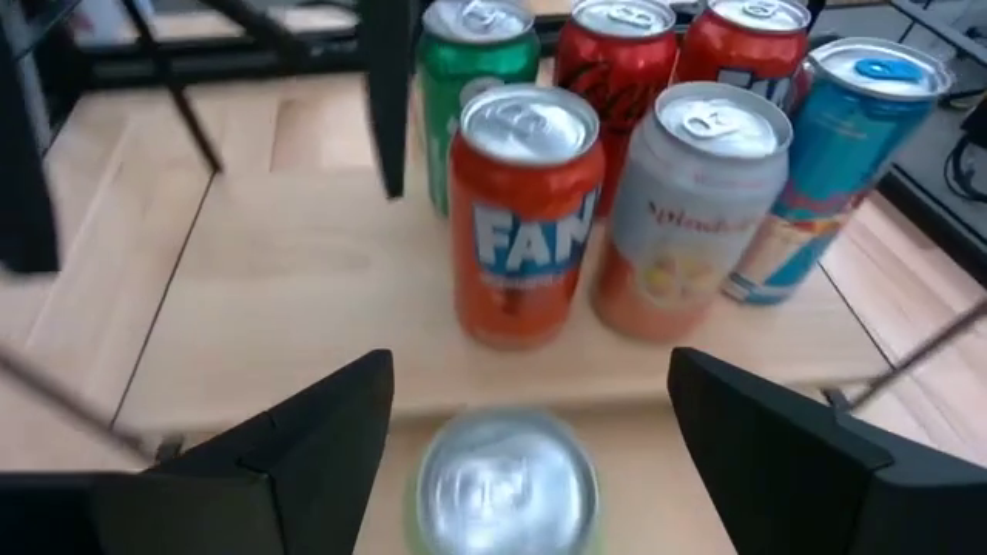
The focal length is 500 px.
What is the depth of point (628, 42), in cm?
24.2
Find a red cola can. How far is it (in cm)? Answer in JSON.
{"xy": [619, 45], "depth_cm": 24.3}
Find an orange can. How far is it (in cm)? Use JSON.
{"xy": [526, 153], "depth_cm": 18.4}
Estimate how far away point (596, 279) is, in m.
0.27
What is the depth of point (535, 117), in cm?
19.8
